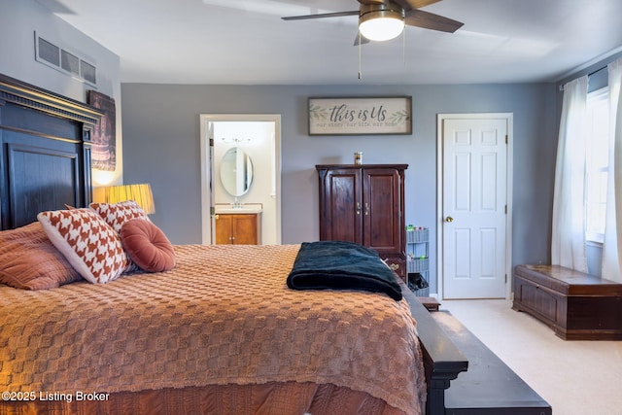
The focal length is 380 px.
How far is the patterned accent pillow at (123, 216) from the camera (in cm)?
216.2
